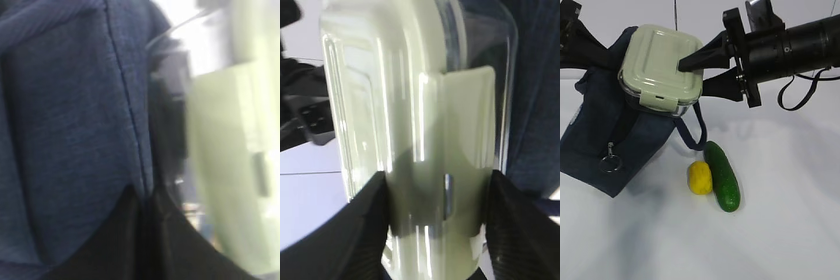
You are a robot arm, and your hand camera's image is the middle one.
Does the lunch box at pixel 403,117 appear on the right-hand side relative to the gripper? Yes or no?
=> No
